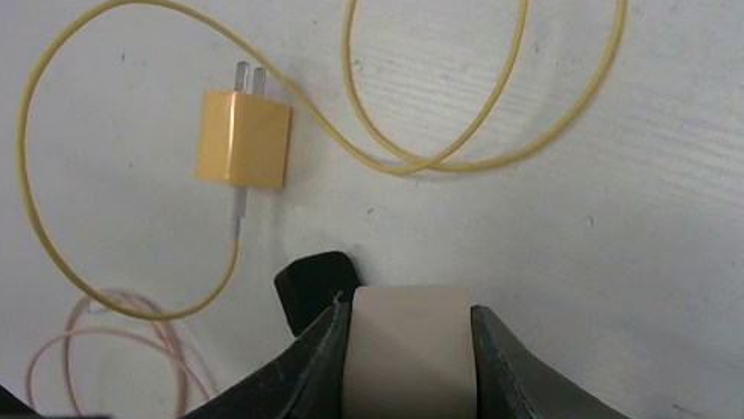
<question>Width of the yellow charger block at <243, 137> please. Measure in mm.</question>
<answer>about 42 millimetres</answer>
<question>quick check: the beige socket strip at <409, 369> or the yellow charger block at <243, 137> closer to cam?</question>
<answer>the beige socket strip</answer>
